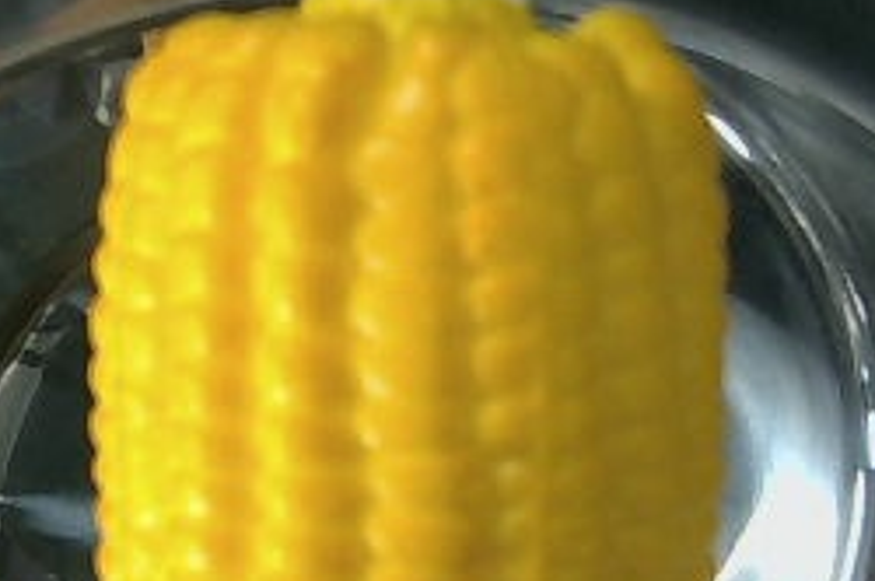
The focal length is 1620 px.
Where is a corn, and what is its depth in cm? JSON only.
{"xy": [411, 246], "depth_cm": 11.6}
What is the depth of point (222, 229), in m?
0.118
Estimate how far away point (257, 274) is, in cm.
11.7
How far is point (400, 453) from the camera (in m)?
0.117
